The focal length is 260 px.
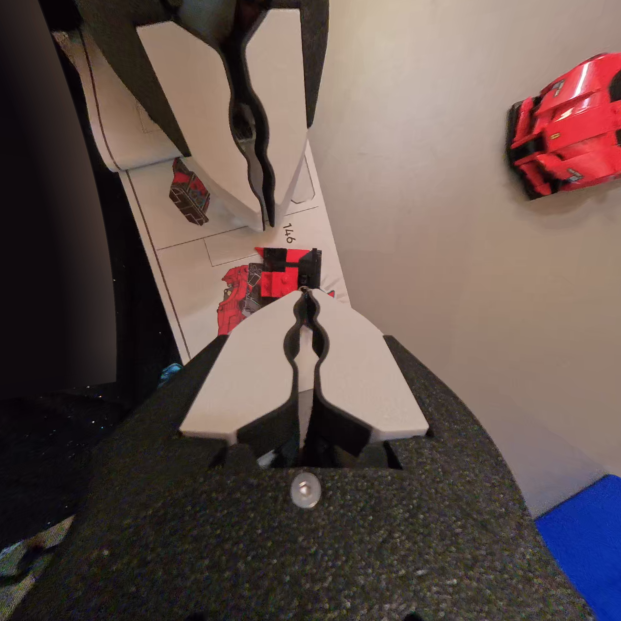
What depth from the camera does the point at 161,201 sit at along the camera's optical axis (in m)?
0.172

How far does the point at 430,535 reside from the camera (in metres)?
0.044

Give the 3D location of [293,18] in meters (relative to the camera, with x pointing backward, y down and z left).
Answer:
(-0.106, -0.118, 0.007)

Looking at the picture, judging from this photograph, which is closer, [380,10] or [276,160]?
[276,160]

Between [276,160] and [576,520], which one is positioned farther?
[576,520]

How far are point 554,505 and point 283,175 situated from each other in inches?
12.40

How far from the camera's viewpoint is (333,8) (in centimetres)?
16.5

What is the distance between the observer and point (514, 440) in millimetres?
200

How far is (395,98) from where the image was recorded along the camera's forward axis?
0.172 meters

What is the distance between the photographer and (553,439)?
0.658 feet

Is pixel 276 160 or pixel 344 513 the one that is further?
pixel 276 160

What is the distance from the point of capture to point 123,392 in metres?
0.204

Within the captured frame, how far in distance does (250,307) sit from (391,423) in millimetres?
135

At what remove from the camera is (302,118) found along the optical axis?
0.128m

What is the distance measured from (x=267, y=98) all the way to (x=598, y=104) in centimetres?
19.2

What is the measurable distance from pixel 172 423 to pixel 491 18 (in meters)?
0.285

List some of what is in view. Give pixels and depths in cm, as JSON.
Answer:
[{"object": "finished red lego car", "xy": [568, 131], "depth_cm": 15.5}, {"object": "booklet", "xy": [188, 268], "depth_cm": 17.8}, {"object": "assembly", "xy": [285, 272], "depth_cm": 16.4}, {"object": "blue box", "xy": [588, 544], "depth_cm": 17.5}]

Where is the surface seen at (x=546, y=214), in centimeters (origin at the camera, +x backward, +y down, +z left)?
(-18.3, -6.8, -16.6)
